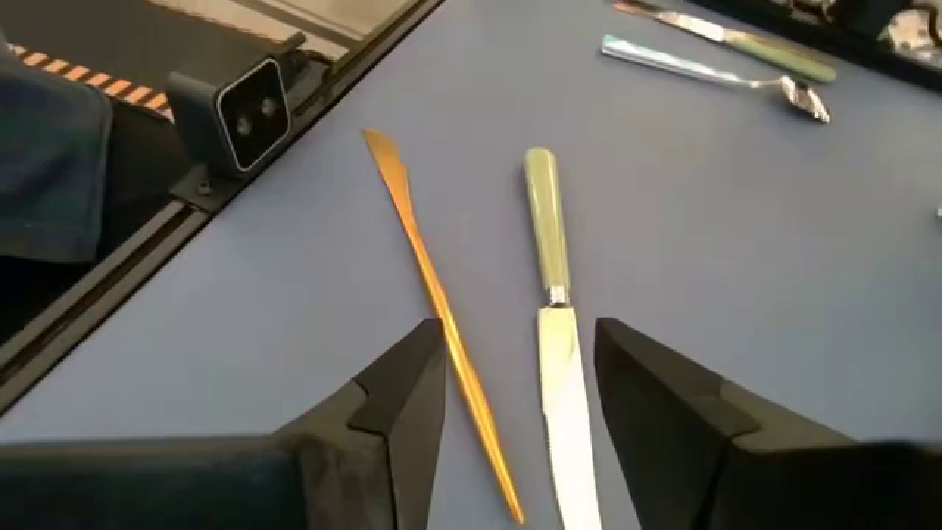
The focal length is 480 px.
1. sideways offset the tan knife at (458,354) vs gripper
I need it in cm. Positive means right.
-1.6
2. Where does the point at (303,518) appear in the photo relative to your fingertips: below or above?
below
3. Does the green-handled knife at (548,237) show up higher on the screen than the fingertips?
yes
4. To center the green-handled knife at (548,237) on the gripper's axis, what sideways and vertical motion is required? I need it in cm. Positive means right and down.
(3.1, 2.0)
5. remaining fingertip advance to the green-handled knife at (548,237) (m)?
0.145
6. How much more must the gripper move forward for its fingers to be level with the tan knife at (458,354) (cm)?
8.6
